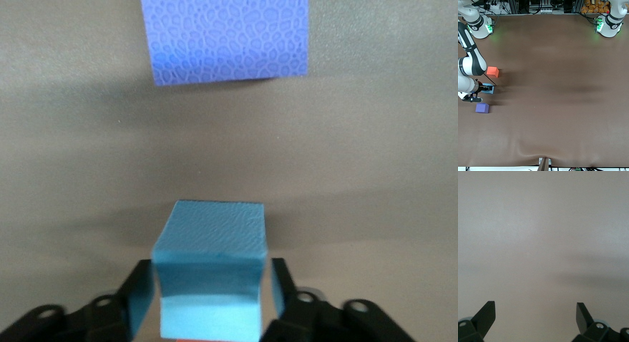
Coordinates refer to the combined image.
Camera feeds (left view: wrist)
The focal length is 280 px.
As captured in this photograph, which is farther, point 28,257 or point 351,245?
point 28,257

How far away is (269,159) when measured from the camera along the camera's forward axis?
0.173 m

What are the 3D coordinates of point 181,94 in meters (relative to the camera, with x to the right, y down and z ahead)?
(-0.029, -0.046, 0.162)

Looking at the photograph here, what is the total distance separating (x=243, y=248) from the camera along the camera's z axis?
14.0 cm

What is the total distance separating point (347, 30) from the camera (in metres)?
0.145

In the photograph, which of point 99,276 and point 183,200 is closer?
point 183,200

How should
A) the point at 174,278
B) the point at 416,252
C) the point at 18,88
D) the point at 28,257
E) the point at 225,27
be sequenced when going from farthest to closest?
1. the point at 28,257
2. the point at 416,252
3. the point at 18,88
4. the point at 174,278
5. the point at 225,27

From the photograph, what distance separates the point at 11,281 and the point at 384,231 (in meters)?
0.287

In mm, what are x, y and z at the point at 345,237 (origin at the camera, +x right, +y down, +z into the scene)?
(79, 45, 189)

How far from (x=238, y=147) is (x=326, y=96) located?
5.9 cm

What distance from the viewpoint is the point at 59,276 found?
0.713 feet

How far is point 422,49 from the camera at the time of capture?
0.479 ft

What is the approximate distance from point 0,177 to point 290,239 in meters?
0.205

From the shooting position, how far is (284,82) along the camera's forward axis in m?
0.156

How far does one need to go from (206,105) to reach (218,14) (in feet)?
0.236

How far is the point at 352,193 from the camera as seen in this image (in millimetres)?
177

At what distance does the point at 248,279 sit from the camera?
0.137 metres
